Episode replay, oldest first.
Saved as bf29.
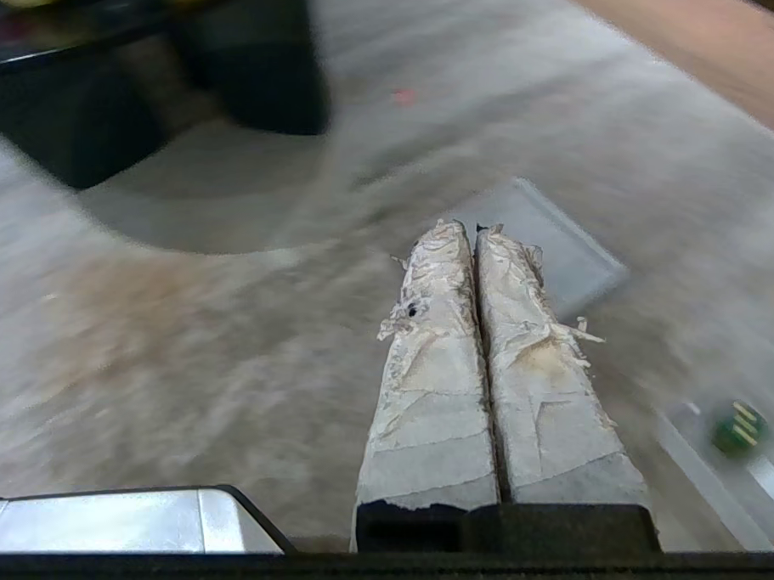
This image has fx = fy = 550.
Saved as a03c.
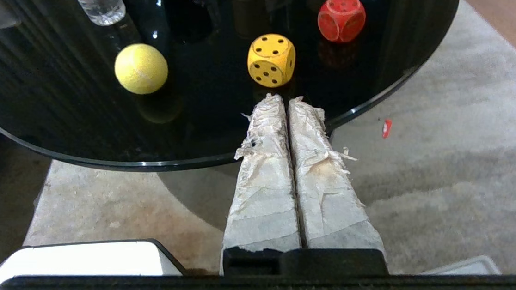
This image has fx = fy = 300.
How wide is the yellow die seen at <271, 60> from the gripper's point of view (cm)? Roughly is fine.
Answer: A gripper closing on the yellow die seen at <271, 60> needs an opening of about 6 cm.
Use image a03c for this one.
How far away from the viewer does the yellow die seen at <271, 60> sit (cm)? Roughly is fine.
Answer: The range from the camera to the yellow die seen at <271, 60> is 35 cm.
